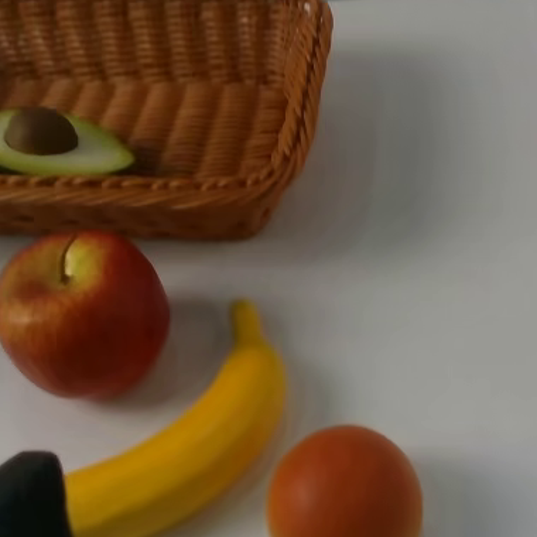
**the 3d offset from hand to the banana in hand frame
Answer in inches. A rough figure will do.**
The fingertips need to go 4 inches left, 6 inches down and 8 inches forward.

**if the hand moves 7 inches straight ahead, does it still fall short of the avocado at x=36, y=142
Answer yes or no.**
Yes.

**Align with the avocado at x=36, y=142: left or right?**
Left, I think.

